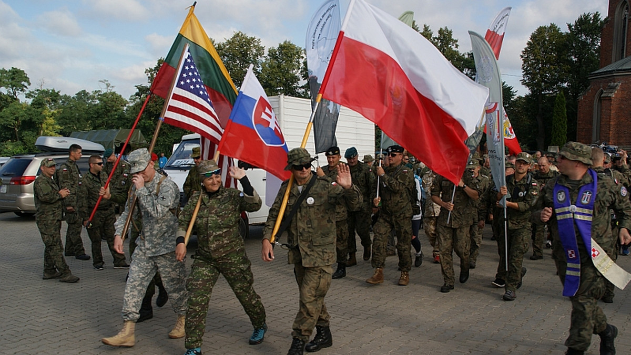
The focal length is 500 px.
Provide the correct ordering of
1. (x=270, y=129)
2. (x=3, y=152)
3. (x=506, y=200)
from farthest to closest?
(x=3, y=152)
(x=506, y=200)
(x=270, y=129)

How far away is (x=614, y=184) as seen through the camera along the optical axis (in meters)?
4.83

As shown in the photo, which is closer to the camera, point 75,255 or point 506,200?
point 506,200

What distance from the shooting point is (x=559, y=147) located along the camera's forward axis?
38.9 meters

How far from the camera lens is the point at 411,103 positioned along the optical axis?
5379mm

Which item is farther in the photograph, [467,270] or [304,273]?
[467,270]

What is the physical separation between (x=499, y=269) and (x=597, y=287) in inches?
121

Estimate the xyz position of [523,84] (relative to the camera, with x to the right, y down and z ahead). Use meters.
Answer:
(20.85, -9.28, 50.12)

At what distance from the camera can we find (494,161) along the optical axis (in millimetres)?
7258

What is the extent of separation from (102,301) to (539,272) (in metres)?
6.96

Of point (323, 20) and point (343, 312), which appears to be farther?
point (323, 20)

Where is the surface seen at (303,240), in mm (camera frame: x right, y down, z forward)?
(-115, 612, 4879)

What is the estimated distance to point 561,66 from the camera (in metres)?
48.6

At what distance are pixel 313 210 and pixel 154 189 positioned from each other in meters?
1.77

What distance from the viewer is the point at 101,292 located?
747 centimetres

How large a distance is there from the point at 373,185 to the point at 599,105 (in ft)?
111

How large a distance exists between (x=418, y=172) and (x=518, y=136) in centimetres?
4244

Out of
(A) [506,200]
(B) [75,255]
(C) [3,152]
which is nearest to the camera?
(A) [506,200]

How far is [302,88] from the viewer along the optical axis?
40.1 metres

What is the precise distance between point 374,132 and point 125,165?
8880mm

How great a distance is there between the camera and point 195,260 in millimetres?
4988

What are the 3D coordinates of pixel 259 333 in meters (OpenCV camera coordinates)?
(-0.59, 1.64, 5.26)

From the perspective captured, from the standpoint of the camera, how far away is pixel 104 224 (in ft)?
29.9
